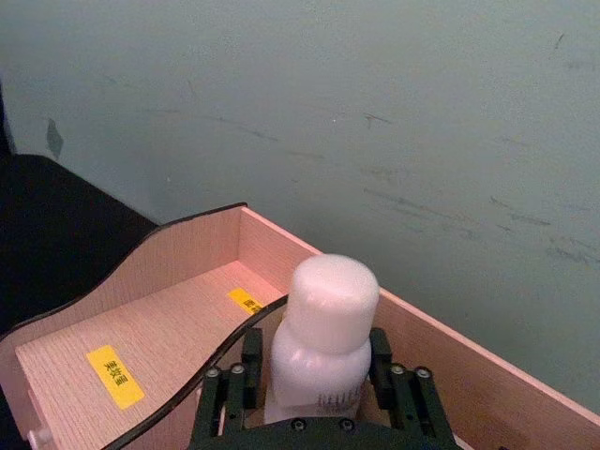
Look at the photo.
### Between the facial cleanser at (322, 323) and the storage box at (158, 329), which is nearer the lens?
A. the facial cleanser
B. the storage box
A

### If I'm looking through this camera, how far away is the spot at pixel (202, 253)?
A. 1069mm
B. 304mm
C. 570mm
B

### What is the depth value of the spot at pixel (128, 295)?
A. 267mm
B. 519mm
A

